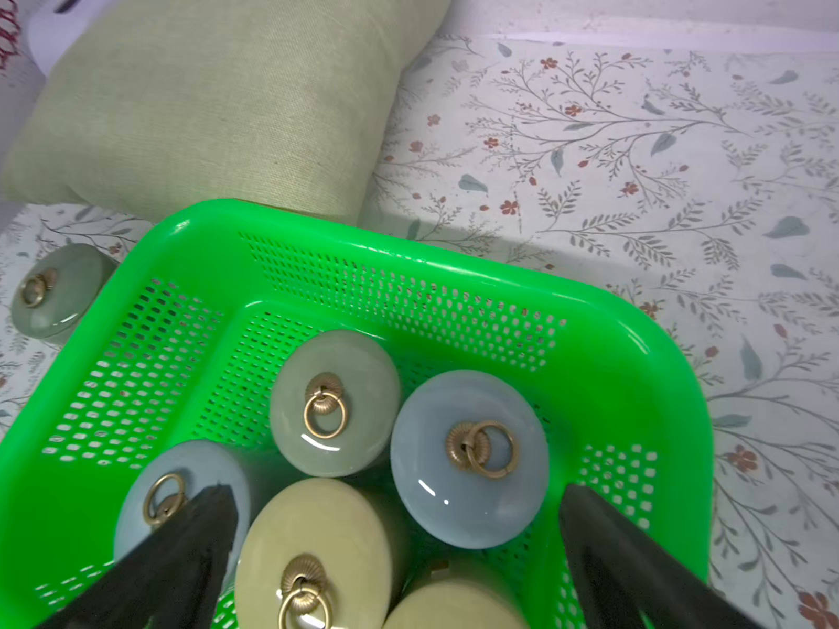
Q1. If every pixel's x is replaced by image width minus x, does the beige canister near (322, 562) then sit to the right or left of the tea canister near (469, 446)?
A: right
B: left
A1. A: right

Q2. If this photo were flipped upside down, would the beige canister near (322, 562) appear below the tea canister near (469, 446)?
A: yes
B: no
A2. B: no

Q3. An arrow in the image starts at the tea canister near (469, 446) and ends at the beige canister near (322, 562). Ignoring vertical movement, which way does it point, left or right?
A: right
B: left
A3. B: left

